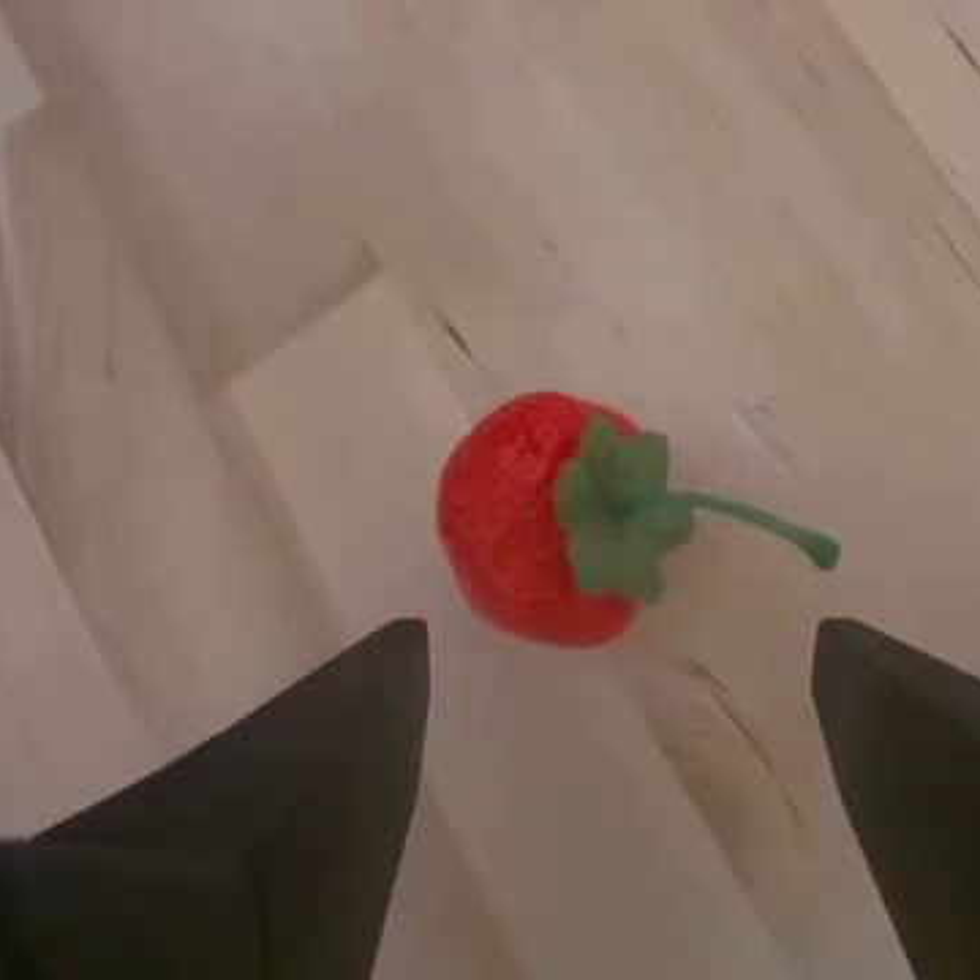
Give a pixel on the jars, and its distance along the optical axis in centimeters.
I don't see the jars anywhere in the frame.
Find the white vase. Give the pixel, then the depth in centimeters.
I'd need a view that shows the white vase, and this one doesn't.
